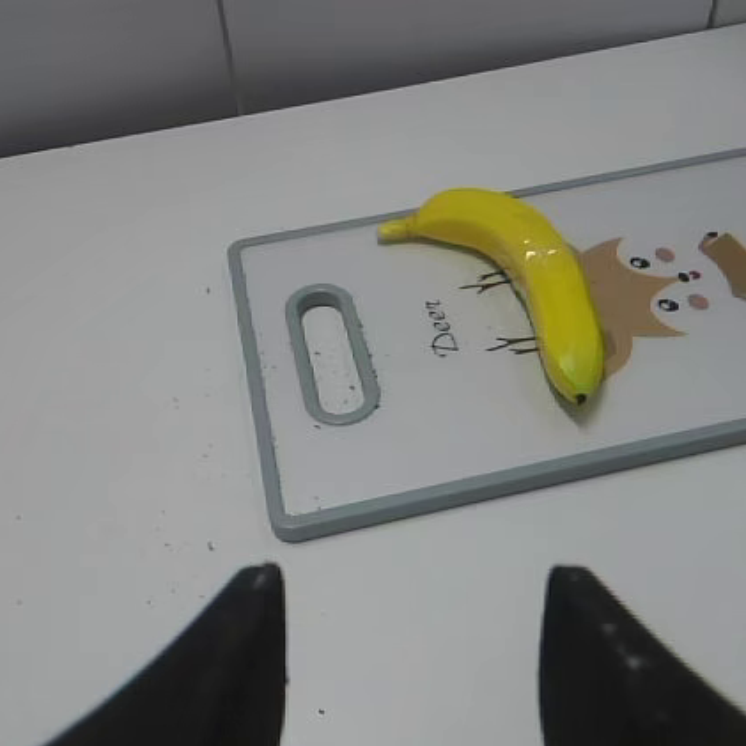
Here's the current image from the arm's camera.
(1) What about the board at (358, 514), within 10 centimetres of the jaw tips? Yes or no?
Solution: No.
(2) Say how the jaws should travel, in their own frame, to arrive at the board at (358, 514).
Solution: Left by 2.0 centimetres, then down by 12.0 centimetres, then forward by 25.5 centimetres.
